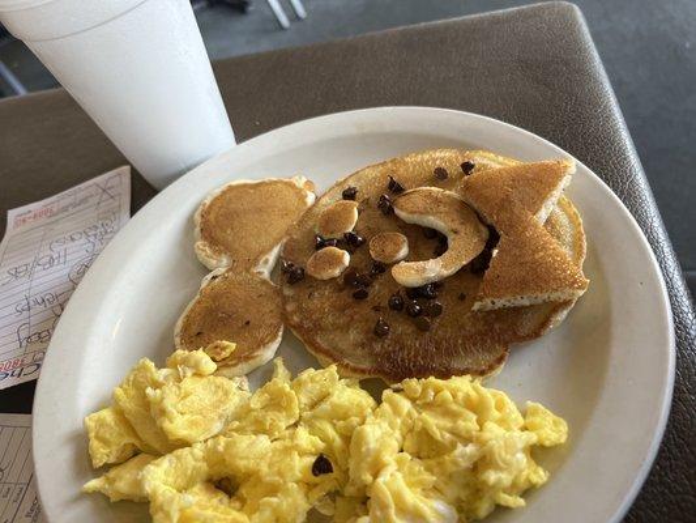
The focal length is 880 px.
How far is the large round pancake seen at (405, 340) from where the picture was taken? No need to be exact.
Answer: 0.41 meters
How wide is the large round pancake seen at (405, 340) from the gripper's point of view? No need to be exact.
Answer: 0.14 meters
